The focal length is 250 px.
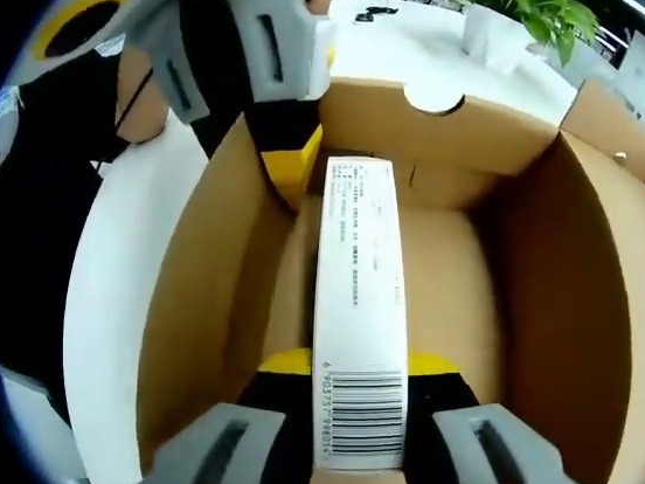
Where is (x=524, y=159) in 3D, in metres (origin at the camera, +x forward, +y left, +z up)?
(0.101, -0.115, 0.048)

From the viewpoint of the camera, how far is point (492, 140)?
99 millimetres

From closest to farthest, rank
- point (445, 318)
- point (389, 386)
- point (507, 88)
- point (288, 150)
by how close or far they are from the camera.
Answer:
point (389, 386), point (288, 150), point (445, 318), point (507, 88)

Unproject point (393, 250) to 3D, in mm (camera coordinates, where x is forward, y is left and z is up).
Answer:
(85, -25, -3)

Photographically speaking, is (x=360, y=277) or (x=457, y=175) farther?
(x=457, y=175)

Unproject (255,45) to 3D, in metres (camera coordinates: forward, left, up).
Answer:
(0.062, 0.025, 0.067)

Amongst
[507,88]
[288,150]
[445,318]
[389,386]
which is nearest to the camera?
[389,386]

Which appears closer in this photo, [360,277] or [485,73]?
[360,277]

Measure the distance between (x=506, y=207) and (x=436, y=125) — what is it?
0.085 m

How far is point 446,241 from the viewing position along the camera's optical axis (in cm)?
15.1

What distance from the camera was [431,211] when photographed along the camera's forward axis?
6.41 inches

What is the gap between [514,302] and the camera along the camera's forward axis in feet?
0.397

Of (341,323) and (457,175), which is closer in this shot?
(341,323)

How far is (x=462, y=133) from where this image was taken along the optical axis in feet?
0.334

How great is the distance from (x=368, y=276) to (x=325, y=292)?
0.051 ft

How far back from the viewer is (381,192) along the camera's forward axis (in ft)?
0.318

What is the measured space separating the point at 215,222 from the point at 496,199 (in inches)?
6.75

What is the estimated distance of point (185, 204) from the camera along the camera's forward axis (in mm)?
186

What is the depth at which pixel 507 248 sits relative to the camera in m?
0.134

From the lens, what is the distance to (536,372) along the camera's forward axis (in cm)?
8.5

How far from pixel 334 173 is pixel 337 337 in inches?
2.64

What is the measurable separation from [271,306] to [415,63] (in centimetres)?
38.9

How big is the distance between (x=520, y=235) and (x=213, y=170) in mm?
171
